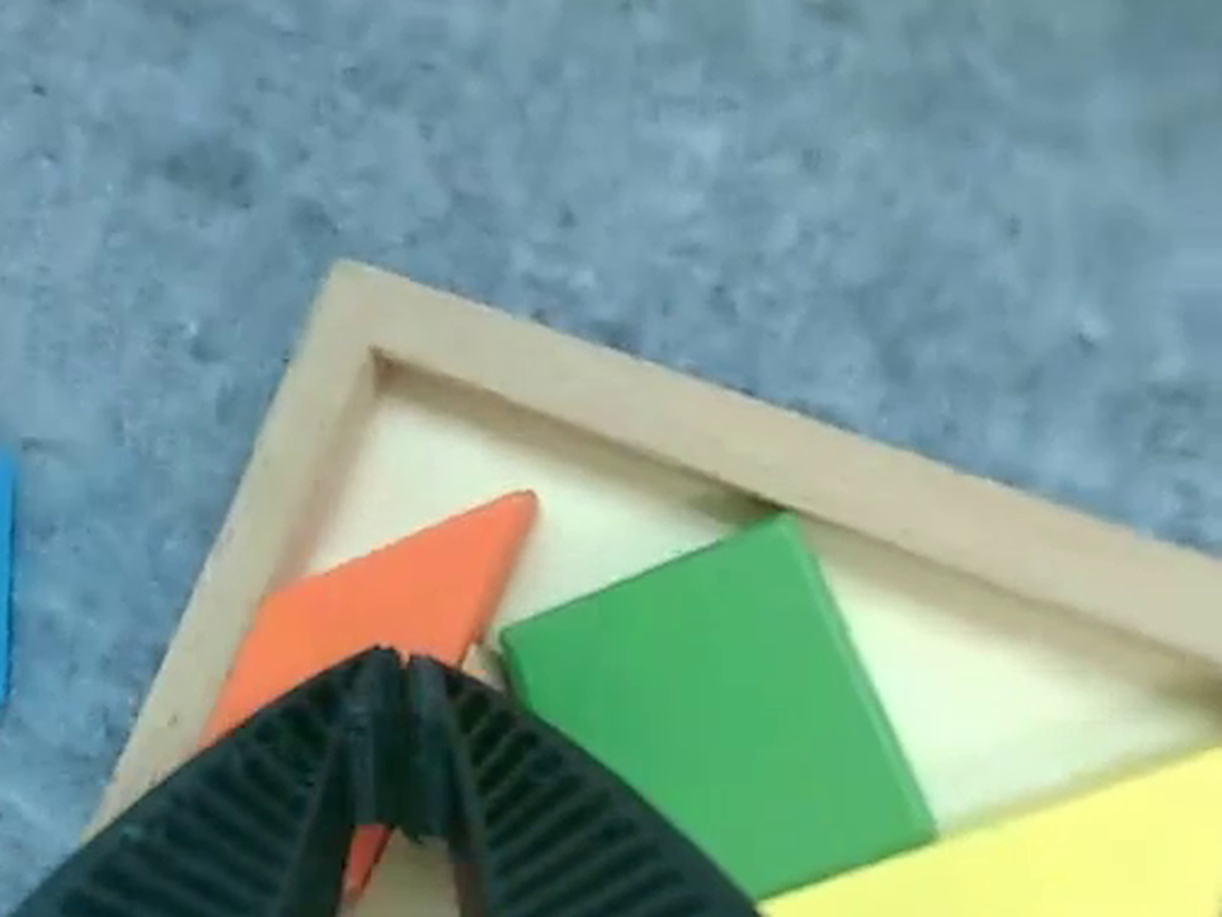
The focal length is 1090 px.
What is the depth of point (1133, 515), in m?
0.116
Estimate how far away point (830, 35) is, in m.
0.131
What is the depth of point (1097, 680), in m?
0.112
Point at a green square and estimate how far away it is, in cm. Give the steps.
Pixel: (716, 704)
Opposite edges: (644, 573), (781, 892)
Span in pixels = √((781 - 644)² + (892 - 573)²) = 347 px
Actual span ≈ 3.4 cm
Distance from the camera = focal length · actual span / span in pixels = 1090 · 3.4 / 347 = 10.7 cm
